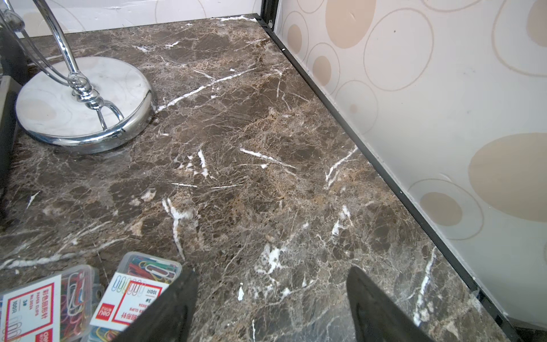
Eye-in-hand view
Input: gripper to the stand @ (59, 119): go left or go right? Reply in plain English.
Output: To line up with the stand @ (59, 119), the gripper must shift left.
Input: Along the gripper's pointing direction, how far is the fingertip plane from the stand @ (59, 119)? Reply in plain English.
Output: Looking down the gripper's axis, the fingertips are behind the stand @ (59, 119) by 6.3 in.
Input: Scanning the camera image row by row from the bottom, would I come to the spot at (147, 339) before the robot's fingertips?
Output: Yes.
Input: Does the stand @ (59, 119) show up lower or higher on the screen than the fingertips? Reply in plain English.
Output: In the shot, the stand @ (59, 119) appears higher than the fingertips.
